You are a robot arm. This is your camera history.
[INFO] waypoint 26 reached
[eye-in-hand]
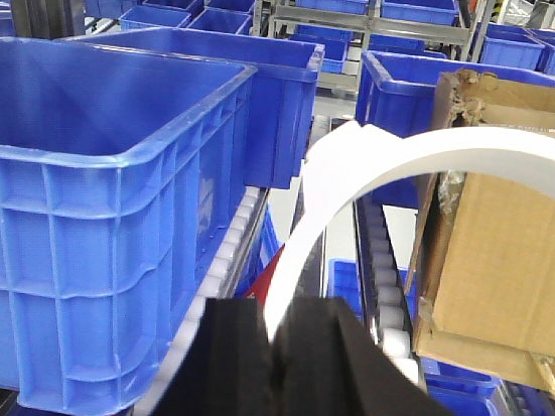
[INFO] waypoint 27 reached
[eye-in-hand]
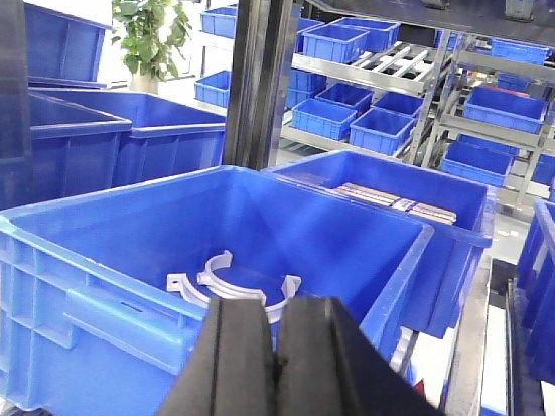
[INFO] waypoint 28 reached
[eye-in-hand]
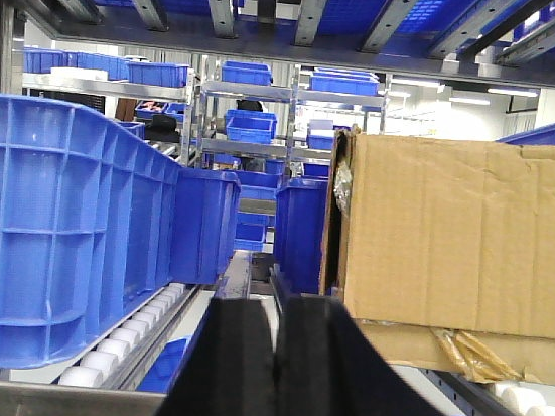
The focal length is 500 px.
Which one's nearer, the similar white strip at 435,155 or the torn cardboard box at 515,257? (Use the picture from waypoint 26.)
the similar white strip
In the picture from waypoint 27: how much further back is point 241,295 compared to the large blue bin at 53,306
304 millimeters
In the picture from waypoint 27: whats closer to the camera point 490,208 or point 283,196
point 283,196
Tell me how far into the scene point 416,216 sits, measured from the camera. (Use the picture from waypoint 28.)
413 millimeters
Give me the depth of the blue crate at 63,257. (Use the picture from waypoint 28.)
315 millimeters
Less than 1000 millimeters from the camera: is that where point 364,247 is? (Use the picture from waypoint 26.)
yes
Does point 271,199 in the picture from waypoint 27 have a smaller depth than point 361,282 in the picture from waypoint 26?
no
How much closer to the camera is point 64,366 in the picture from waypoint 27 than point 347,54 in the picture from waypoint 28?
727 millimeters
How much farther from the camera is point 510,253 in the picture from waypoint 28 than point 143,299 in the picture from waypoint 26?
100 millimeters
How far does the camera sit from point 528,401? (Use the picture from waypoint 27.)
634 millimeters
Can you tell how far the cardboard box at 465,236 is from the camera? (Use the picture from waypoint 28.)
410 millimeters
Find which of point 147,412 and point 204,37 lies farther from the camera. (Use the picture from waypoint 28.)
point 204,37
